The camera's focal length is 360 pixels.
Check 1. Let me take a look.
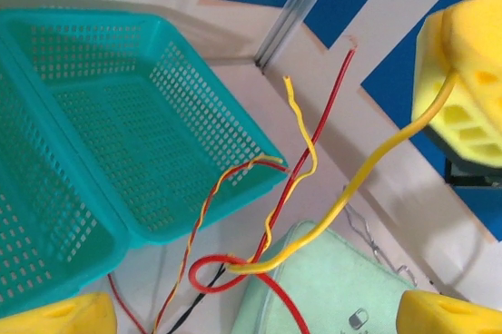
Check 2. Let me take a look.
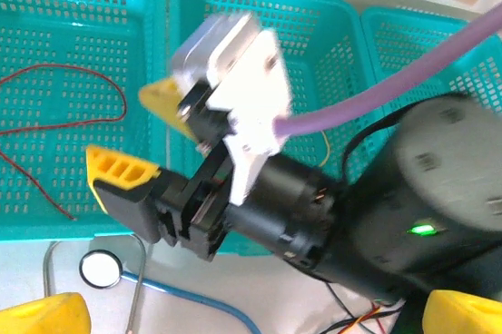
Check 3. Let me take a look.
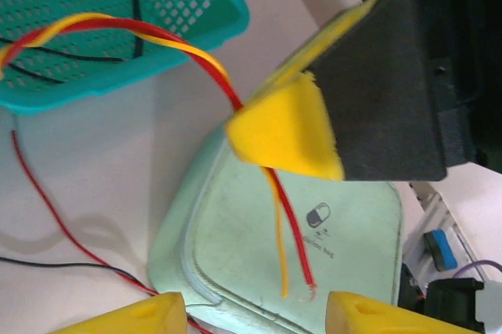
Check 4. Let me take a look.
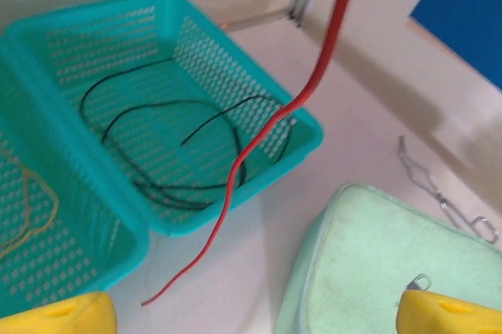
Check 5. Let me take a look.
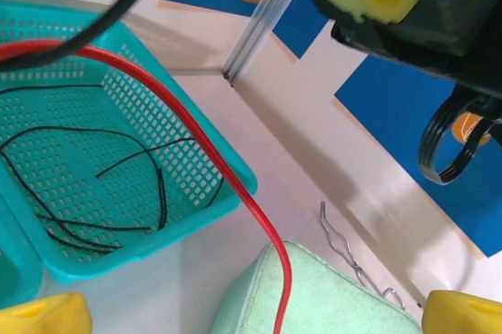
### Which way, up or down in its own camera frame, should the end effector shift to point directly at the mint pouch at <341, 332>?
down

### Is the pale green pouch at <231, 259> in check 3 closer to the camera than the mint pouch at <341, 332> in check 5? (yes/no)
yes

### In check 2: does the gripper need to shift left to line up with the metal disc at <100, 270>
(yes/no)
yes

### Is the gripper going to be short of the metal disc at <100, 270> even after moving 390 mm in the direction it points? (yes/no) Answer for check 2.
no

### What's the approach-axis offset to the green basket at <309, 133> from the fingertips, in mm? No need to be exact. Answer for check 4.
385 mm

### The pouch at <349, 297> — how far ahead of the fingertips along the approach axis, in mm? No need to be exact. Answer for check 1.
278 mm

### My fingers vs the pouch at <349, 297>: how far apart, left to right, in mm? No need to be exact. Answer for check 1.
125 mm right

